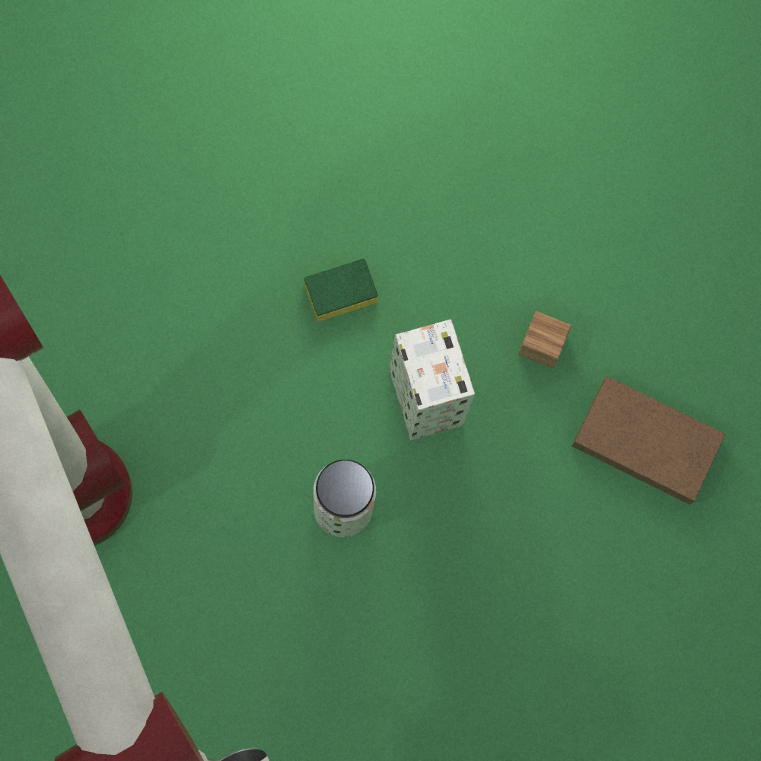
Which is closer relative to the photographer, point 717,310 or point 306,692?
point 306,692

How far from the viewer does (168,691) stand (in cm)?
217.3

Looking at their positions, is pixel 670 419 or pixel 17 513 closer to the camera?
pixel 17 513

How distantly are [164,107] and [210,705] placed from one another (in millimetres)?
812

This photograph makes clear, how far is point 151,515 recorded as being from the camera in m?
2.226

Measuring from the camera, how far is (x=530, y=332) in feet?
7.386

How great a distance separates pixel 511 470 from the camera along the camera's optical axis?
7.407 ft

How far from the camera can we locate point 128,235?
231.6 cm

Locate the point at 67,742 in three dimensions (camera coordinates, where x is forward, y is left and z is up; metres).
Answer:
(2.154, 0.392, -0.453)

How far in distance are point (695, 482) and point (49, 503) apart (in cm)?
95.4

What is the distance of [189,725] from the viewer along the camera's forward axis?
7.100ft

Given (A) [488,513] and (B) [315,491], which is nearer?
(B) [315,491]

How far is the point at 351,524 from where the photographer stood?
2.130 meters

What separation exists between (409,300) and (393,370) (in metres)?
0.124

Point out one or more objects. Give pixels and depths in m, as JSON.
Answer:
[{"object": "cube", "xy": [545, 339], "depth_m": 2.250}]

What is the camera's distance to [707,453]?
7.356 ft

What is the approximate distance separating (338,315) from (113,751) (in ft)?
2.748

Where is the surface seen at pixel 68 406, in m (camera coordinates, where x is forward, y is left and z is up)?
(2.257, 0.410, -0.034)
